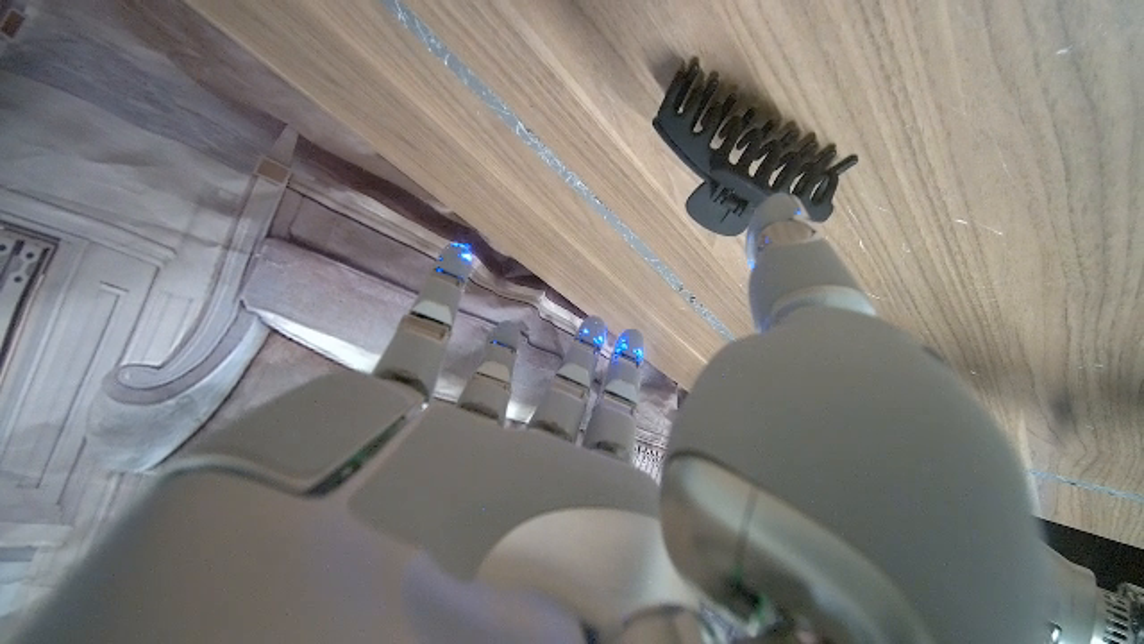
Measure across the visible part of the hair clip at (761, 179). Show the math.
True size ≈ 10.8 cm
Endpoints: (656, 116), (827, 219)
Size in pixels = √((827 - 656)² + (219 - 116)²) = 200 px
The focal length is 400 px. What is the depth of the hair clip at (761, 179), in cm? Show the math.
Distance from the camera = focal length × true size / size in pixels = 400 × 10.8 / 200 = 21.6 cm
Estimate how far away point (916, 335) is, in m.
0.332
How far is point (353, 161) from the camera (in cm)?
47.1
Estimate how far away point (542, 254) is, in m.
0.543
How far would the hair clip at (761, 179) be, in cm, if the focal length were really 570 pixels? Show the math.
Distance from the camera = focal length × true size / size in pixels = 570 × 10.8 / 200 = 30.8 cm
